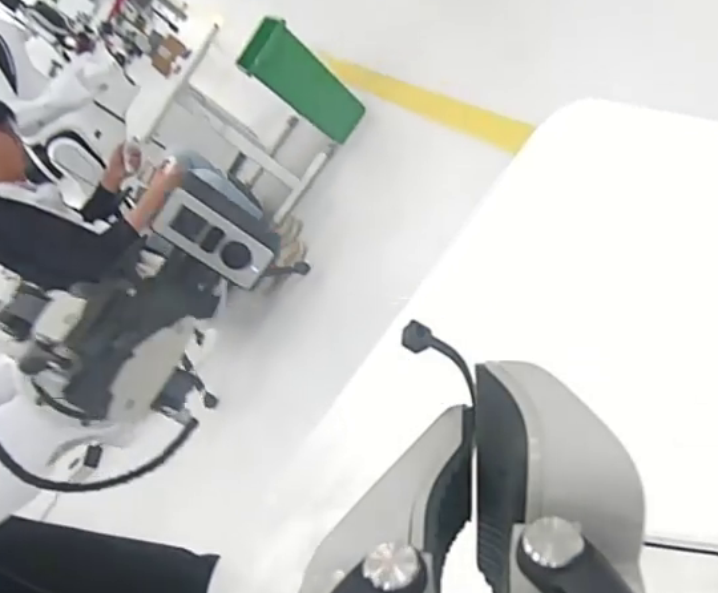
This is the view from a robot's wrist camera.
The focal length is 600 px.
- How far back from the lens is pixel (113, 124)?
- 111.4 in
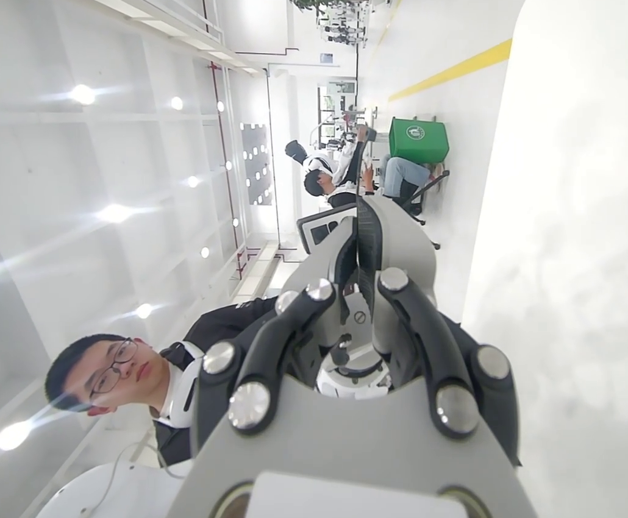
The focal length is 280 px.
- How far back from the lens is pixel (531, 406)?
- 12.7 in
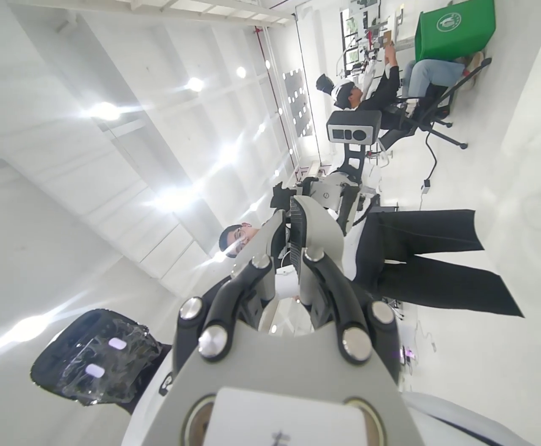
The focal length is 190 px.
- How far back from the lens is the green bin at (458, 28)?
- 56.7 in
